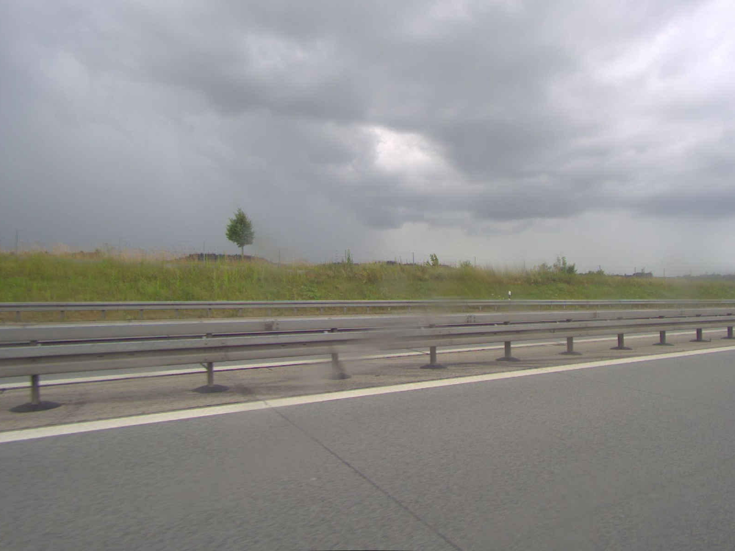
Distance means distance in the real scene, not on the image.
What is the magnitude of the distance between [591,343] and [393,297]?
1342cm

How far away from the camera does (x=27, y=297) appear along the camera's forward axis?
10082 millimetres

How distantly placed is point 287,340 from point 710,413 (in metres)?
5.36

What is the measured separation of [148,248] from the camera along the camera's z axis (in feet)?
75.5

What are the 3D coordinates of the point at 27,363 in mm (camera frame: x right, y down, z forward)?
(-3792, 945, 5015)

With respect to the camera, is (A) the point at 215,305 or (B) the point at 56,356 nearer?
(B) the point at 56,356

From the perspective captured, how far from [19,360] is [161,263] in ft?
61.1

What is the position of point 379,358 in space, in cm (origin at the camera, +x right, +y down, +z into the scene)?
(24, 167, 942)

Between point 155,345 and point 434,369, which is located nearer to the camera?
point 155,345

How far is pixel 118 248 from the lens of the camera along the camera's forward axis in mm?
21817

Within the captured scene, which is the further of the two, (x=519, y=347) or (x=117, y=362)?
(x=519, y=347)

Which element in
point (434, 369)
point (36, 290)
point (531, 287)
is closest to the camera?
point (434, 369)

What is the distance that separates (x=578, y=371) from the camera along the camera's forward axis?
763 centimetres

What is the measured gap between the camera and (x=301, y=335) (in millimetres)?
6712

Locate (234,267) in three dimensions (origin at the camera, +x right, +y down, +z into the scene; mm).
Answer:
(-7045, -395, 23918)

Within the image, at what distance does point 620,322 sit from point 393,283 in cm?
1726

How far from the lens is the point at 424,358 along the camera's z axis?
9203mm

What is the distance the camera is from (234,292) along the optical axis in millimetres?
22111

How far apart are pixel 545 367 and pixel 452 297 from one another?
19.0 meters

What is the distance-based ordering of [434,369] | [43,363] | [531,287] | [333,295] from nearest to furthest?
[43,363]
[434,369]
[333,295]
[531,287]

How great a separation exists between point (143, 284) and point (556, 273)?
30.6 metres

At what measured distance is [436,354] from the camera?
32.8 ft

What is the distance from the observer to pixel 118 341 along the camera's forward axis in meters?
5.49
